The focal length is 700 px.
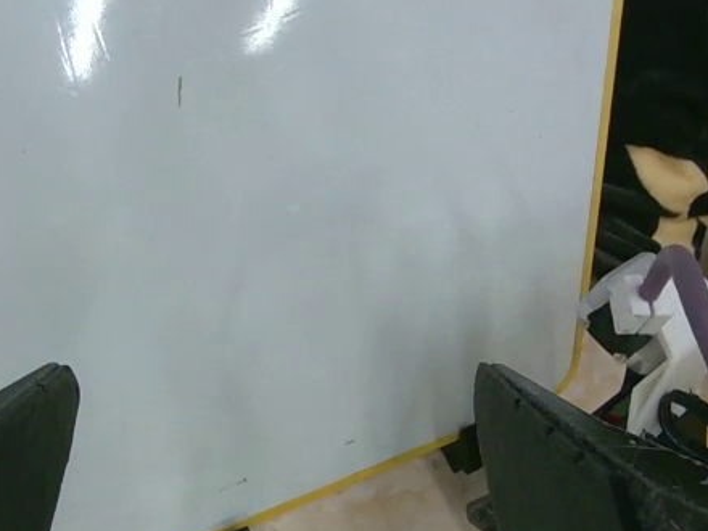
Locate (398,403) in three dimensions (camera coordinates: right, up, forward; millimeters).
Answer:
(24, -78, 397)

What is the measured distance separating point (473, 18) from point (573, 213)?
0.148 m

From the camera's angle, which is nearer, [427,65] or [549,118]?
[427,65]

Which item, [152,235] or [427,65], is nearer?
[152,235]

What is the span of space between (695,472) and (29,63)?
228 mm

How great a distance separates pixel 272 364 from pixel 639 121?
1.205ft

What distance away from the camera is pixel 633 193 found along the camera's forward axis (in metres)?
0.569

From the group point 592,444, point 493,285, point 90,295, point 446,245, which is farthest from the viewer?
point 493,285

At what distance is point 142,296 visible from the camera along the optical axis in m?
0.283

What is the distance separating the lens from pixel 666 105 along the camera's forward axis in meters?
0.542

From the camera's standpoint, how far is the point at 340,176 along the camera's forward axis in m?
0.327

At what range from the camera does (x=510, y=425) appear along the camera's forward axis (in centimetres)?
13.0

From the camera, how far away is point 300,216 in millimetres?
322

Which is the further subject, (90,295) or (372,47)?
(372,47)

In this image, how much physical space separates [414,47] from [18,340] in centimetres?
21.5

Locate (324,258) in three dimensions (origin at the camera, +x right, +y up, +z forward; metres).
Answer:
(-0.016, 0.003, 0.337)

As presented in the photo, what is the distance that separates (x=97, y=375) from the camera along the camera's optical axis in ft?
0.914

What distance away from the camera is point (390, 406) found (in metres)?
0.394

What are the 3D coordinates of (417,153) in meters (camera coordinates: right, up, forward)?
(0.030, 0.055, 0.350)

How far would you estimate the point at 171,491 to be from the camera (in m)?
0.318

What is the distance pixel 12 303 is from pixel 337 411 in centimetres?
18.2

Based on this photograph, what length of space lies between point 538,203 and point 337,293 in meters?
0.141

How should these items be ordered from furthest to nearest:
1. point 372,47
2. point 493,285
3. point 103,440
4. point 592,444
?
point 493,285 > point 372,47 > point 103,440 > point 592,444
